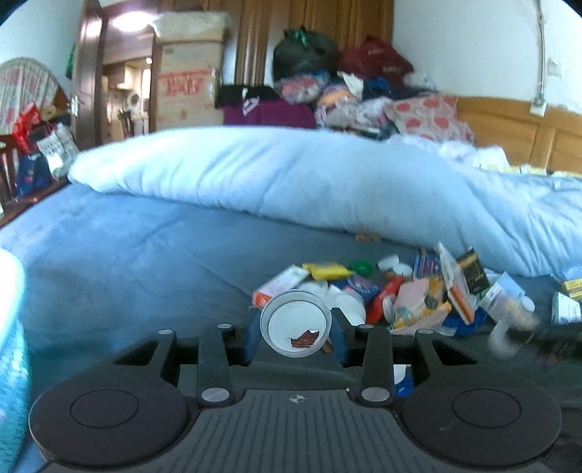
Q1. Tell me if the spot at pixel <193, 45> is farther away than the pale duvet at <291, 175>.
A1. Yes

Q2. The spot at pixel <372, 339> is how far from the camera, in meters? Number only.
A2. 0.094

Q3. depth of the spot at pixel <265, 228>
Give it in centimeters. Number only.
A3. 57.4

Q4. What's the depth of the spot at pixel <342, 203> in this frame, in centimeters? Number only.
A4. 56.4

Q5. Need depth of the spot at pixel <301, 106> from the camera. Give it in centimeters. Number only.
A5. 151.8

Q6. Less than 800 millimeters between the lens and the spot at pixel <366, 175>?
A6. Yes

